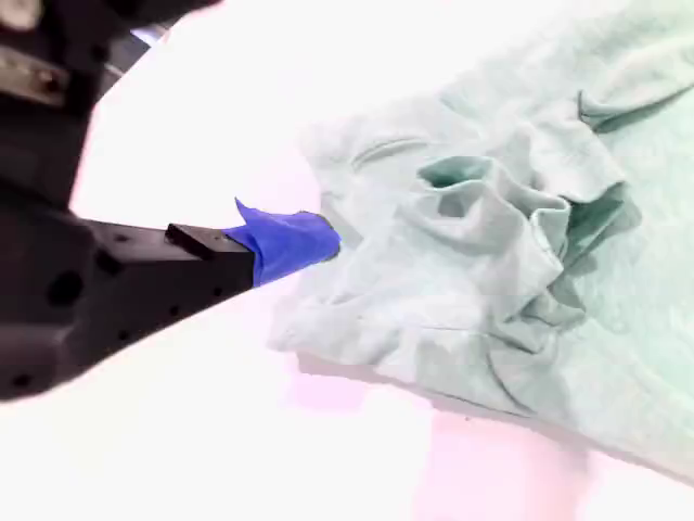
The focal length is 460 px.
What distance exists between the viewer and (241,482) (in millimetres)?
222

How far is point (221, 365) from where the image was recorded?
0.273 meters

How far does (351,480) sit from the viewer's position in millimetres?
177

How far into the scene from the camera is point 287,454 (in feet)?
0.678

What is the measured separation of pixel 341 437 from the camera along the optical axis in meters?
0.187
